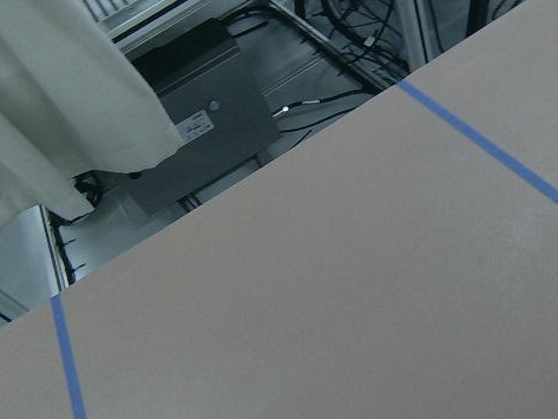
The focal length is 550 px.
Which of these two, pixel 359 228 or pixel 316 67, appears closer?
pixel 359 228

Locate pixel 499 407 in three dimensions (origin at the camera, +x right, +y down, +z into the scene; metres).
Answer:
(0.134, 0.121, 0.321)

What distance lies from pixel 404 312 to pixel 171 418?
0.612 feet

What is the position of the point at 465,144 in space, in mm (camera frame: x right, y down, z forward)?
(164, -57, 478)

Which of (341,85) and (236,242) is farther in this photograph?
(341,85)

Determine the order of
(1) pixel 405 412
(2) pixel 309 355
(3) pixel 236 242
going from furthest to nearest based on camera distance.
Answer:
(3) pixel 236 242
(2) pixel 309 355
(1) pixel 405 412

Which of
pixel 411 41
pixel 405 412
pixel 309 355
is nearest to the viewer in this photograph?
pixel 405 412

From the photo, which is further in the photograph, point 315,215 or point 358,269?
point 315,215

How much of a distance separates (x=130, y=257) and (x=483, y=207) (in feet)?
1.067

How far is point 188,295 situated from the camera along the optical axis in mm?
473

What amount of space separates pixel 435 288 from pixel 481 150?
144 mm

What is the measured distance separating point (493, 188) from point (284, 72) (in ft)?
4.129

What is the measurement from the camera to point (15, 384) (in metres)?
0.473

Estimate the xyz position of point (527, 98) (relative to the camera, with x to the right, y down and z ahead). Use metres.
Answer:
(0.224, -0.100, 0.489)

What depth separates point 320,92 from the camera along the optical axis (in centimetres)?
151.0

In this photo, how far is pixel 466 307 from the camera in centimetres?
37.3

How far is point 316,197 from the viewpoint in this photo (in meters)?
0.498

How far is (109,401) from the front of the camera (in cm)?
42.8

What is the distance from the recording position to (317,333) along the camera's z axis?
402 mm

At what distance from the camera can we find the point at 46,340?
0.497 m

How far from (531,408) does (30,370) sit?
1.320 ft

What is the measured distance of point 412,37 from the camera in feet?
2.902

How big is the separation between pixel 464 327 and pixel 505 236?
83mm
